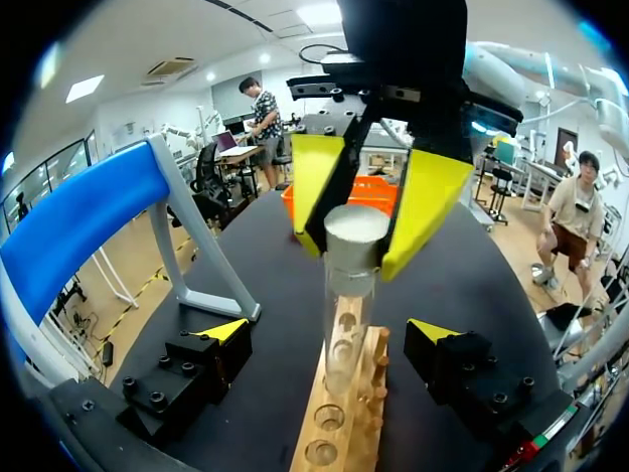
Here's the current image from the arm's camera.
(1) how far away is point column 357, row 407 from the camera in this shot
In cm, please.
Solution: 16.3
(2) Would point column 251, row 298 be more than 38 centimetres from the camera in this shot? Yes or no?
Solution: no
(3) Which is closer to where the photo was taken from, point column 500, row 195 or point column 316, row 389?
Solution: point column 316, row 389
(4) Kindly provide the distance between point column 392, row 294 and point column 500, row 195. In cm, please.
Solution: 300.4
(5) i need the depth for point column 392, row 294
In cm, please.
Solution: 30.9
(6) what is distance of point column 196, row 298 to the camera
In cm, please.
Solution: 31.0
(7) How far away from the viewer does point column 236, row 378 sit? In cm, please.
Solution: 20.8
